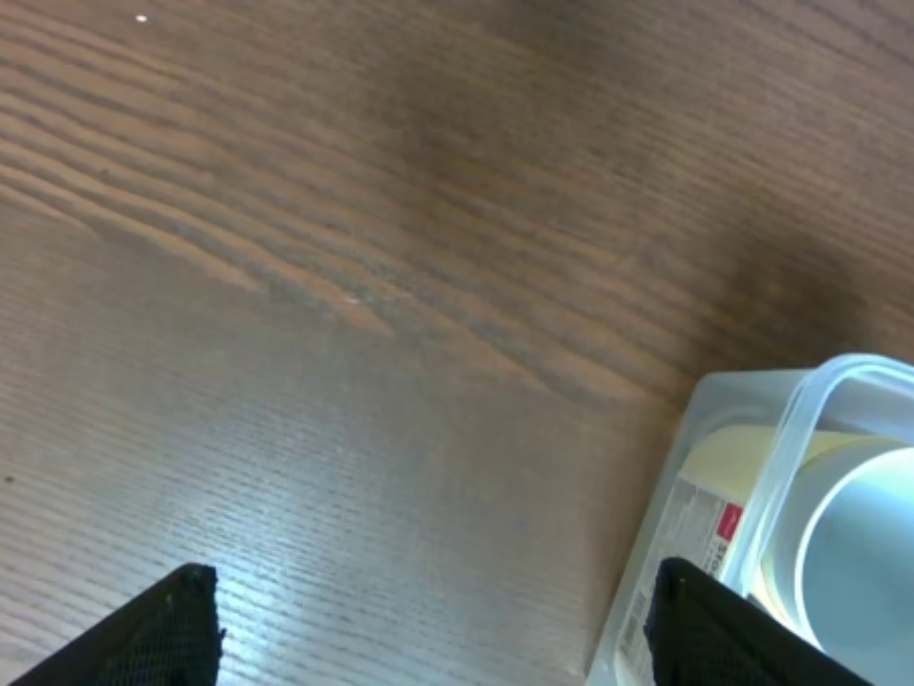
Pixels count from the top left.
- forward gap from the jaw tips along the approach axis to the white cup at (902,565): 10.7cm
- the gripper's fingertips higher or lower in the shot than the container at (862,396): lower
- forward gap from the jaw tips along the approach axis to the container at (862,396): 11.9cm
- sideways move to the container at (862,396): right: 14.7cm
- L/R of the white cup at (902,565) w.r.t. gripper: right
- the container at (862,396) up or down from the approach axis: down
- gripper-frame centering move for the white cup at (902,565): right: 17.3cm / down: 9.5cm
